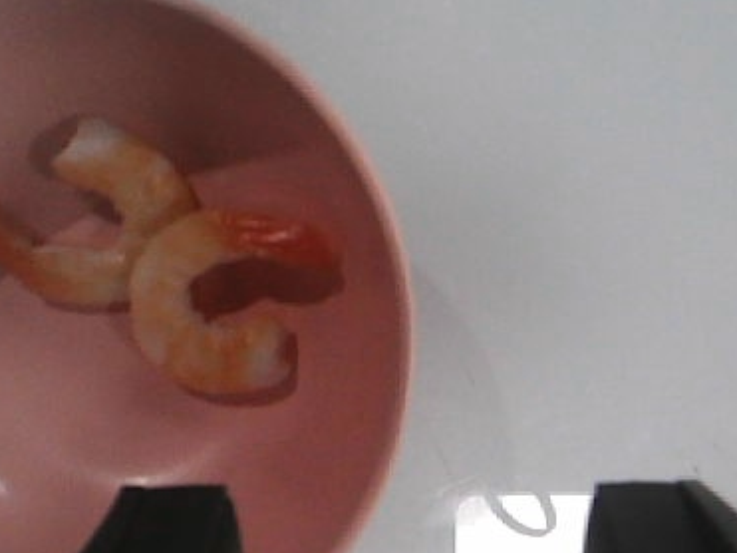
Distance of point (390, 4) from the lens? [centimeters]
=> I'd say 25.3 cm.
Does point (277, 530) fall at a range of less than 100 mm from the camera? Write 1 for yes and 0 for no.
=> 0
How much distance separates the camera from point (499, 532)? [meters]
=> I'd estimate 0.248 m.
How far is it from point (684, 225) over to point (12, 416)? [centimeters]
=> Straight line: 17.4 cm.
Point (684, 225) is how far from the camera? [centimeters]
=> Its depth is about 24.9 cm.
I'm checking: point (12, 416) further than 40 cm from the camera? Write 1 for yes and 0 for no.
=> 0
